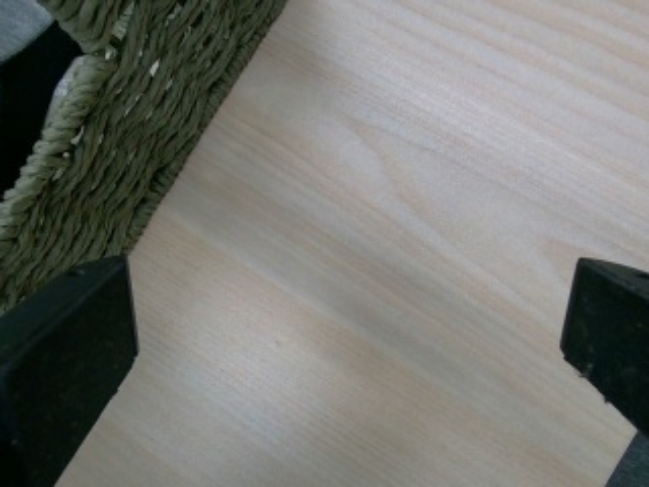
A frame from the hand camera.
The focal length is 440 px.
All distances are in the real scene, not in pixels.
### Distance, point column 400, row 362 to point column 199, row 281?
Approx. 3 inches

### How far is point column 71, row 82 located from point column 49, row 256?
Approx. 2 inches

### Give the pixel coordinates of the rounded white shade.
I don't see any rounded white shade in this image.

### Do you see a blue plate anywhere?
Nope

### Compute the norm of the vector from point column 433, row 423 to the basket near column 84, row 161.
Approx. 6 inches

